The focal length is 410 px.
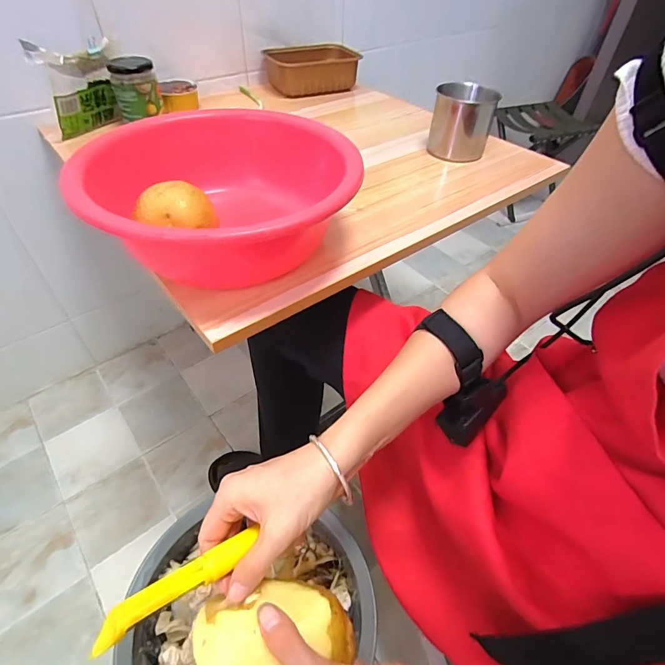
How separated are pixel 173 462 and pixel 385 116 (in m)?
0.820

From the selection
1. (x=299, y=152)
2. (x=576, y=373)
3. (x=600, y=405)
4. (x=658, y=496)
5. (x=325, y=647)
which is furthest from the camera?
(x=299, y=152)

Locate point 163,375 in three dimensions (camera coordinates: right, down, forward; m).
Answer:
(-0.427, 0.108, 1.027)

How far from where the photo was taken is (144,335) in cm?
110.0

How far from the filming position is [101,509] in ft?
2.598

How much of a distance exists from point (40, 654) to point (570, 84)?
93.69 inches

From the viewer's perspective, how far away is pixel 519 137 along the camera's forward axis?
1.339 meters

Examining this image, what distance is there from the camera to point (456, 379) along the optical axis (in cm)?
34.0

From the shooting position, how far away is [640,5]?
5.160ft

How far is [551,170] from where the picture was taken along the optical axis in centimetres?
62.5

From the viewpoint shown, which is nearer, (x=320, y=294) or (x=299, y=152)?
(x=320, y=294)

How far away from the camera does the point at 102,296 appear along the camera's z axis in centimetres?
97.0

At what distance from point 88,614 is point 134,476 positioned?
238mm

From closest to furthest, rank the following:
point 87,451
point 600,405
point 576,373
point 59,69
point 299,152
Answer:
1. point 600,405
2. point 576,373
3. point 299,152
4. point 59,69
5. point 87,451

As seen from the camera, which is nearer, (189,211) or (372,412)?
(372,412)

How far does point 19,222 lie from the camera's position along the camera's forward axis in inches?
30.88

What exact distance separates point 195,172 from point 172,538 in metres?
0.445

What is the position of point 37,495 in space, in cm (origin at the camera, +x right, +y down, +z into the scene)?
(-58.5, 32.3, 80.7)

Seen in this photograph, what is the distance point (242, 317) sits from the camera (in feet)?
1.235

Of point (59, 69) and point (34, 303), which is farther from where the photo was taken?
point (34, 303)

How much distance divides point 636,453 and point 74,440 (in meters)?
0.997

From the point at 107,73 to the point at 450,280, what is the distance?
1033 mm

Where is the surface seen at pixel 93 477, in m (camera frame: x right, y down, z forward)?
(-0.492, 0.299, 0.837)
